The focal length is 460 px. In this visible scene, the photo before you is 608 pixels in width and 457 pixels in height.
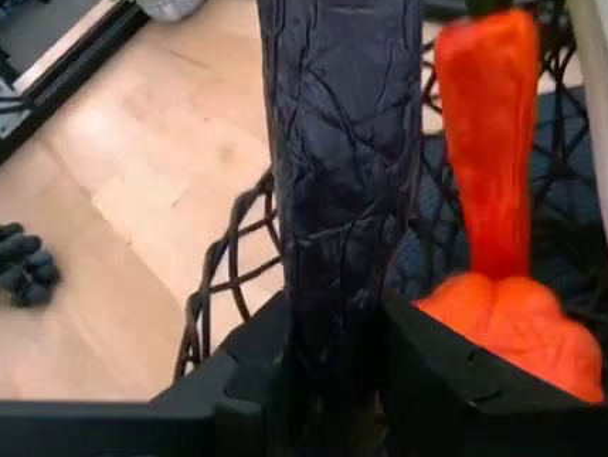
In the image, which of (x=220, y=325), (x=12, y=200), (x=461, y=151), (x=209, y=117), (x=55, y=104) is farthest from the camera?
(x=55, y=104)

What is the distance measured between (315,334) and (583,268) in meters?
0.191

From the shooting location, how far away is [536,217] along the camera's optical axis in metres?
0.245

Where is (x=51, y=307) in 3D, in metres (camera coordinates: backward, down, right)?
(-0.383, 0.068, -0.217)

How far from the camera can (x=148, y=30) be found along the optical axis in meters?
0.585

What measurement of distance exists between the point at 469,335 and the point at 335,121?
0.124 metres

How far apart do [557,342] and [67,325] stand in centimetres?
34.8

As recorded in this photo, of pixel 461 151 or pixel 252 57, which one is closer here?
pixel 461 151

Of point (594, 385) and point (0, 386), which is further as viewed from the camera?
point (0, 386)

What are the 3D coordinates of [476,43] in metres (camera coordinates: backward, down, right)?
(-0.171, -0.068, 0.064)

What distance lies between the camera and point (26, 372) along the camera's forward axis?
0.354m

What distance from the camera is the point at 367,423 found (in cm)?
9.9

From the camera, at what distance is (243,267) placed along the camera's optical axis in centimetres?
32.2

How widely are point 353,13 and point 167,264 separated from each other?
31.2 cm

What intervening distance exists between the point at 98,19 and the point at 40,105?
0.179 metres

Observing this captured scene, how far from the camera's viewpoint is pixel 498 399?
0.192ft

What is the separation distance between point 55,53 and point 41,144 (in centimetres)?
20.1

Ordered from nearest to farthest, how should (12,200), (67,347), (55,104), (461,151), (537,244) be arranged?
(461,151) < (537,244) < (67,347) < (12,200) < (55,104)

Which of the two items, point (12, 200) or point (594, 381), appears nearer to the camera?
point (594, 381)

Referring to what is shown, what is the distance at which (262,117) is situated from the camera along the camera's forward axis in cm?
40.1

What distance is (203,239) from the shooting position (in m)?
0.353

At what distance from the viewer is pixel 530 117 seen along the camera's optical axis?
182 millimetres

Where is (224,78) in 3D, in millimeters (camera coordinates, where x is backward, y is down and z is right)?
(-456, -150, -80)
